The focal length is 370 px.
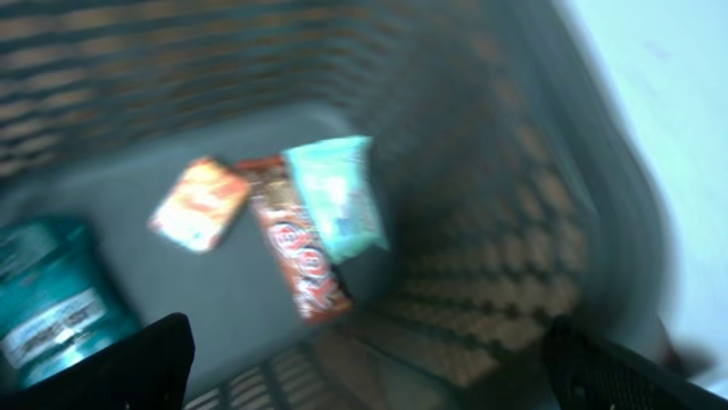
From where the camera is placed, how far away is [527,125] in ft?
0.723

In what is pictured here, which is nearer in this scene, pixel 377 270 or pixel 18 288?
pixel 18 288

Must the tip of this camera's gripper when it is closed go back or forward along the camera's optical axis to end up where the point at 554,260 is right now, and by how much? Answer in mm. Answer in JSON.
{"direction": "forward", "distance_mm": 128}

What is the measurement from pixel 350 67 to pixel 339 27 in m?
0.048

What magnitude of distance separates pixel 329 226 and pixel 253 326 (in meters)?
0.119

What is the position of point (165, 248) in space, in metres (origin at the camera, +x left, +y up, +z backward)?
(0.184, -0.039, -0.337)

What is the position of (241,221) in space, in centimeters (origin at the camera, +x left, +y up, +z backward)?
(12.2, -1.5, -36.3)

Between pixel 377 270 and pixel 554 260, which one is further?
pixel 377 270

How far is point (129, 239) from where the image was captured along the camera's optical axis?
329mm

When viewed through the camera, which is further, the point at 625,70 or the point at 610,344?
the point at 625,70

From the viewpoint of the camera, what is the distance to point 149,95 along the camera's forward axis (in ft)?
0.957

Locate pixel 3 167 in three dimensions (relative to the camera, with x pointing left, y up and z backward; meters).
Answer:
(0.286, 0.030, -0.289)

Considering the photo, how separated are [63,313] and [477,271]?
1.035ft

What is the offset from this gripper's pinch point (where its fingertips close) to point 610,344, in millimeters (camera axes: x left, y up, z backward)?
(-51, 5, 20)

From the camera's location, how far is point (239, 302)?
13.63 inches

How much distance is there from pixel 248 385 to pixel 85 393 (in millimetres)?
259

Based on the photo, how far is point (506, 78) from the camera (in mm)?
222

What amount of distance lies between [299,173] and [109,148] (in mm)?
171

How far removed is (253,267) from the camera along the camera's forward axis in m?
0.357

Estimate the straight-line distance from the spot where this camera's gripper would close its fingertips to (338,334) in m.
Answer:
0.248

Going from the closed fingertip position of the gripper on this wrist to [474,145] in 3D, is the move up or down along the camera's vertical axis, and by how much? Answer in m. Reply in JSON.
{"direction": "up", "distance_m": 0.077}

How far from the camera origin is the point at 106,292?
0.300 metres

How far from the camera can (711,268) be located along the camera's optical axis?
0.449 metres

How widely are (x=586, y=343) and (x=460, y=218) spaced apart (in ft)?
0.750

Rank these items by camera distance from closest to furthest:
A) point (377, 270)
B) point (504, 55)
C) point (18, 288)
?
point (504, 55), point (18, 288), point (377, 270)

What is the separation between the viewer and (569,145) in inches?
7.95

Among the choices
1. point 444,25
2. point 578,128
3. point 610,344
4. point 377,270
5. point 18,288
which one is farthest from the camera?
point 377,270
